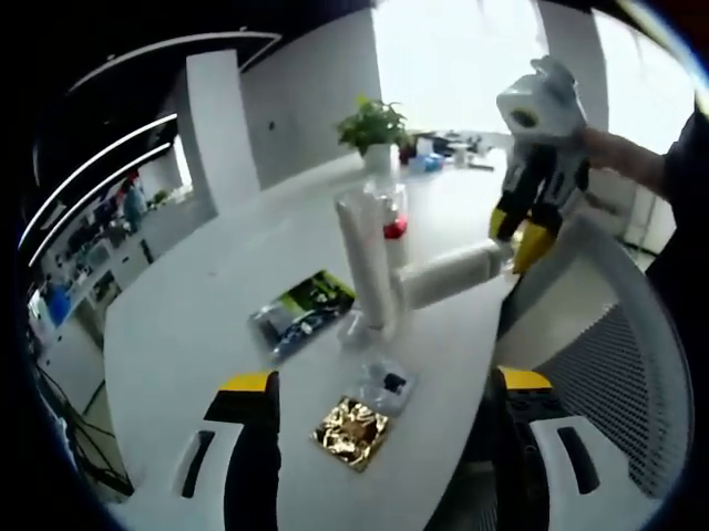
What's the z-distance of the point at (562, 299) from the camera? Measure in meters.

0.208

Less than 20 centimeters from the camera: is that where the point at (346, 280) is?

no

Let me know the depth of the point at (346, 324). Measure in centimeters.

30.9

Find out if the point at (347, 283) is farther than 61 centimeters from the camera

no

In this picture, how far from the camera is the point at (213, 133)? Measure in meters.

1.740

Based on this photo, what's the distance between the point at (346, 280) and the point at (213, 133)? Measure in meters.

2.669

